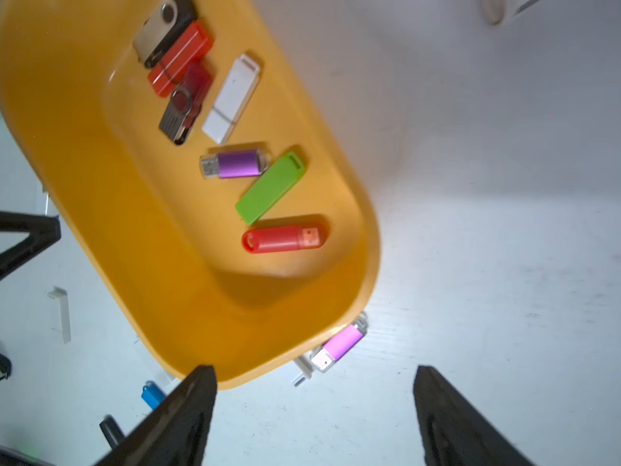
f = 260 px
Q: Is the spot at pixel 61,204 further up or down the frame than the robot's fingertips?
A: Up.
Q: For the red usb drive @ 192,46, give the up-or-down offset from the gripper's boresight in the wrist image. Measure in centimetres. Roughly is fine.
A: Up: 11 cm.
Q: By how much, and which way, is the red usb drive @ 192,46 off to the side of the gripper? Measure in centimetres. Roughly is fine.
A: Left: 8 cm.
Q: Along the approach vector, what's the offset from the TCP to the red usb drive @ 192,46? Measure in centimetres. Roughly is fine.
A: Roughly 14 cm.
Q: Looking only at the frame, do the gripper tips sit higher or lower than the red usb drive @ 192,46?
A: Lower.
